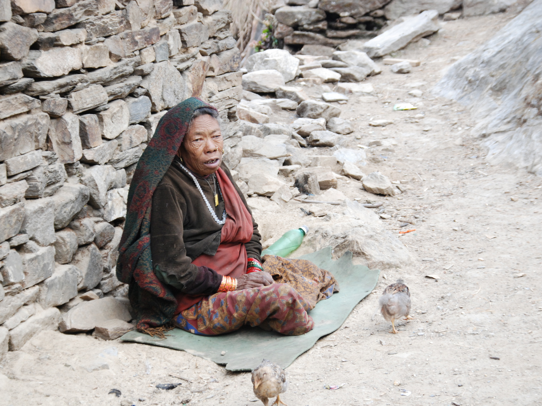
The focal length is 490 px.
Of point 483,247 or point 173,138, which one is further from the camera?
point 483,247

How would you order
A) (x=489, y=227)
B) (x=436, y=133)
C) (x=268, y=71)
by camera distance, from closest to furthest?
(x=489, y=227) < (x=436, y=133) < (x=268, y=71)

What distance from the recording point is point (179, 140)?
2.90 metres

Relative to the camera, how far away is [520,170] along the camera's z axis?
5.25m

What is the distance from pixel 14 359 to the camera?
2.62 meters

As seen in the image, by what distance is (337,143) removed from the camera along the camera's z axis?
707 centimetres

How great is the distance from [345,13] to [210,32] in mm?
7981

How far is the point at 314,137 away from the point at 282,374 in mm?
5077

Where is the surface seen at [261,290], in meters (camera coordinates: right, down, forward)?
(-0.06, 0.52, 2.92)

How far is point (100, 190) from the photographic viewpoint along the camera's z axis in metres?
3.28

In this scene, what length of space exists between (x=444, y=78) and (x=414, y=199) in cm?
420

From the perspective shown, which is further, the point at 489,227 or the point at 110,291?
the point at 489,227

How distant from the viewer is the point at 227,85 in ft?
16.9

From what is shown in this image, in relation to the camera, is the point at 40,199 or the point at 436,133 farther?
the point at 436,133

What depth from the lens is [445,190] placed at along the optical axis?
5417 millimetres

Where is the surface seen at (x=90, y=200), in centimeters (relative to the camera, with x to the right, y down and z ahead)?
(-123, -2, 330)

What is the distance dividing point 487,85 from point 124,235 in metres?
6.14

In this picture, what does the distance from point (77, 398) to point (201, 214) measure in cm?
122

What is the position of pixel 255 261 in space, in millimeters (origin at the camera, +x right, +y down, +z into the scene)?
(-107, 408, 3390)

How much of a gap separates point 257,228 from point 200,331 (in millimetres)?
882

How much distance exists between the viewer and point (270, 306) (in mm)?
2903

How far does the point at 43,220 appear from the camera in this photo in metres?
2.88

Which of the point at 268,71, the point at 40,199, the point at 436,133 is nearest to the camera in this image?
the point at 40,199
